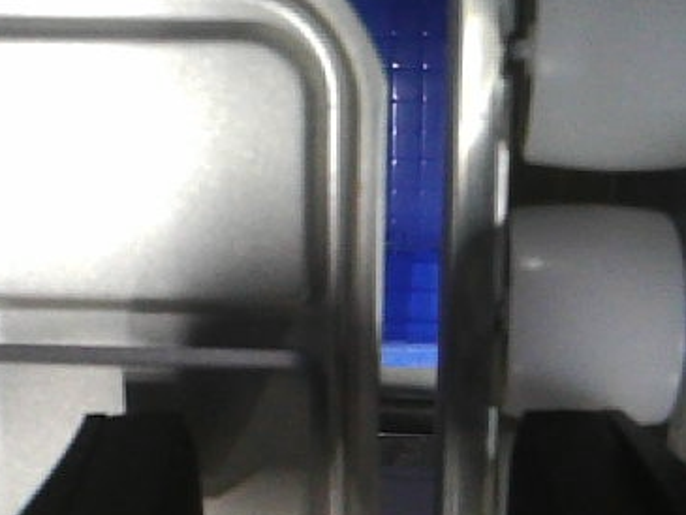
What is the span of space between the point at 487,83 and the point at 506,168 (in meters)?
0.012

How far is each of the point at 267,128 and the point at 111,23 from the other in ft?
0.073

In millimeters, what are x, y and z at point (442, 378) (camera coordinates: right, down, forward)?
(14, 17, 133)

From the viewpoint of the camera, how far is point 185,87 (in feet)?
0.369

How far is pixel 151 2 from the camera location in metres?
0.108

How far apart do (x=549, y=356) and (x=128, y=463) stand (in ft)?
0.186

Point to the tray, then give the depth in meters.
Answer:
(130, 162), 0.117 meters

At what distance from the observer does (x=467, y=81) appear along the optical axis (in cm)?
11.9

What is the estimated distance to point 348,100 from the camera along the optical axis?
11.0 centimetres

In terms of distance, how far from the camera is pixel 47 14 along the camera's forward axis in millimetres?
110

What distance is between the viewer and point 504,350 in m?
0.129

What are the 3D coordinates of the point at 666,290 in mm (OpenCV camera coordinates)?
(42, 4, 121)

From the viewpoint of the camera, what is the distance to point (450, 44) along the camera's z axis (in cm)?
12.0

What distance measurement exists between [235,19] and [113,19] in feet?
0.049

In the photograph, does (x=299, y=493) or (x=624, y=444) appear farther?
(x=299, y=493)

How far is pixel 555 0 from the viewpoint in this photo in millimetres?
110
